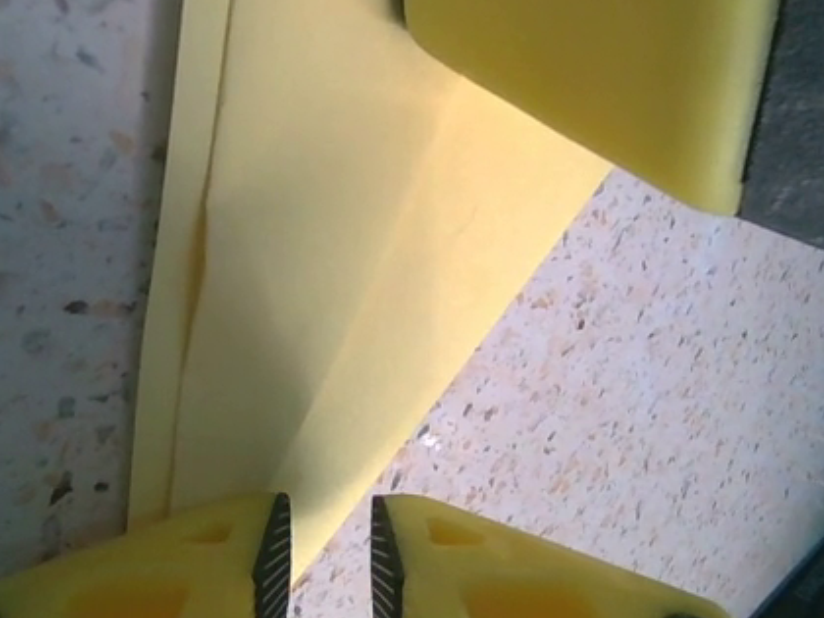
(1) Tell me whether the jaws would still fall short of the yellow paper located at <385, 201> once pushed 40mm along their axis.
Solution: no
